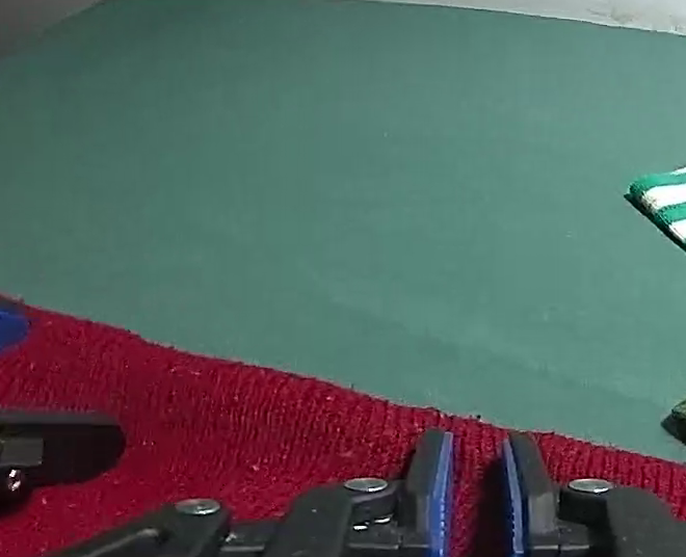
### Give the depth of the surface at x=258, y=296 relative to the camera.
about 26.0 centimeters

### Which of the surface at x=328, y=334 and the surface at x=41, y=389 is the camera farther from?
the surface at x=328, y=334

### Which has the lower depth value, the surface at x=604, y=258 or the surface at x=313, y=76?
the surface at x=604, y=258

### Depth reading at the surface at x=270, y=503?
about 15.7 centimeters

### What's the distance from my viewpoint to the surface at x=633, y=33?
about 41.0 centimeters

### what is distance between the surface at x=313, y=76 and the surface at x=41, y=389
about 25.1 centimeters

